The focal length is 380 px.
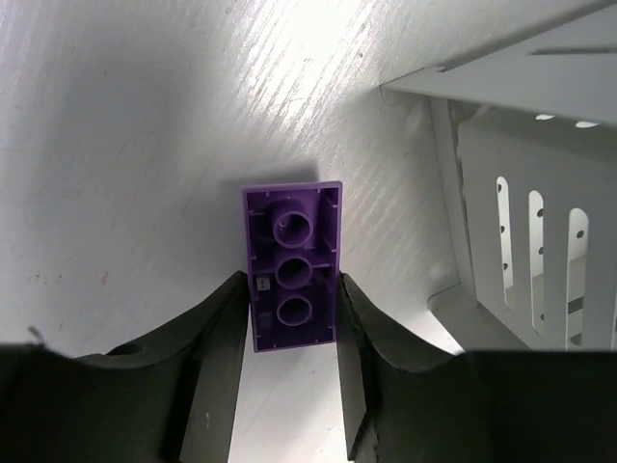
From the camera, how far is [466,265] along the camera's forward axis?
160 millimetres

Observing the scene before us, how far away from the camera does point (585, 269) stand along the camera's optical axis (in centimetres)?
8.7

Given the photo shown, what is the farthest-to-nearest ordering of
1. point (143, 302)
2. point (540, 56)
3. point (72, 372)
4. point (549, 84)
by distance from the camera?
1. point (143, 302)
2. point (540, 56)
3. point (549, 84)
4. point (72, 372)

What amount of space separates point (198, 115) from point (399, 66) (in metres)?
0.072

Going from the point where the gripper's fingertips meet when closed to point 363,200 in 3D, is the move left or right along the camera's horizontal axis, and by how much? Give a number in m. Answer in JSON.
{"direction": "right", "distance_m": 0.028}

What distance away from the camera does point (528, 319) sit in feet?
0.394

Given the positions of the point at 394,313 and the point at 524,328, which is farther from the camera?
the point at 394,313

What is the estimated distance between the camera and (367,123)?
5.42 inches

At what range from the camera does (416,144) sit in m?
0.146

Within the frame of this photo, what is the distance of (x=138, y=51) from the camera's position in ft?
0.368

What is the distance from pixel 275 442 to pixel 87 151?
163 mm

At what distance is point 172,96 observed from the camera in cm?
11.9

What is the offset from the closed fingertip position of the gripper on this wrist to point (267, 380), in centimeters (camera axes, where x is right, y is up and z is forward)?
(-1.3, -5.1, 2.7)

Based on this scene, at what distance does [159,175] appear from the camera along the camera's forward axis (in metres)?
0.128

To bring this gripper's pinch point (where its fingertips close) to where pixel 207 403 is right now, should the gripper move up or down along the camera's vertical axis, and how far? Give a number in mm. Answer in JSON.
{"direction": "down", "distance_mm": 20}

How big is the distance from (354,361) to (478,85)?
74 millimetres

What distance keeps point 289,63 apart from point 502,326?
0.412 feet

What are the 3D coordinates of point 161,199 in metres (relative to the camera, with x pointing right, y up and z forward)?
(-0.051, 0.013, 0.131)

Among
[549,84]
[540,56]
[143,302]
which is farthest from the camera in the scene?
[143,302]

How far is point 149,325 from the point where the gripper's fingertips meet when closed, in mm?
60

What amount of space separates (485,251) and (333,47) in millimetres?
88

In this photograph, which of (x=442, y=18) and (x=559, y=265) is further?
(x=442, y=18)

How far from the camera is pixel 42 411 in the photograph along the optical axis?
37mm

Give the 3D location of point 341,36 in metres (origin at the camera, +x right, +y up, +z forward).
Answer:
(0.011, 0.066, 0.124)

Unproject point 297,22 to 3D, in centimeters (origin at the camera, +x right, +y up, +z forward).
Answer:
(-0.4, 6.8, 11.9)

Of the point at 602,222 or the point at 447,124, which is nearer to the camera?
the point at 602,222
